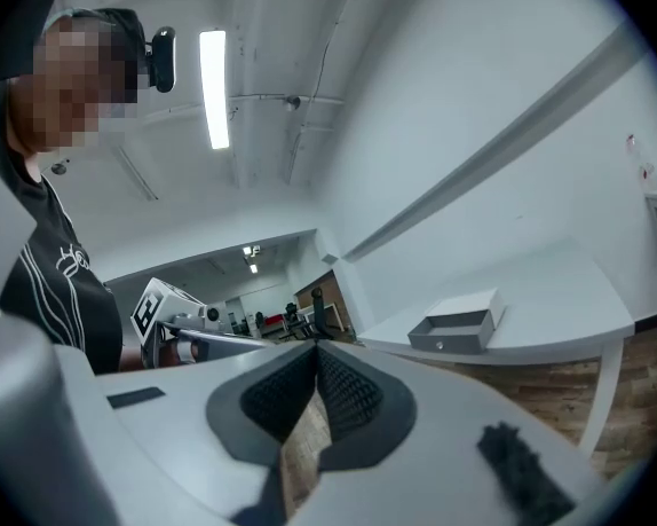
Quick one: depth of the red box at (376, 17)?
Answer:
No red box visible
I need the actual distance from the box at (472, 304) to the spot at (326, 251), not the on-screen one.
Answer:
7.7 ft
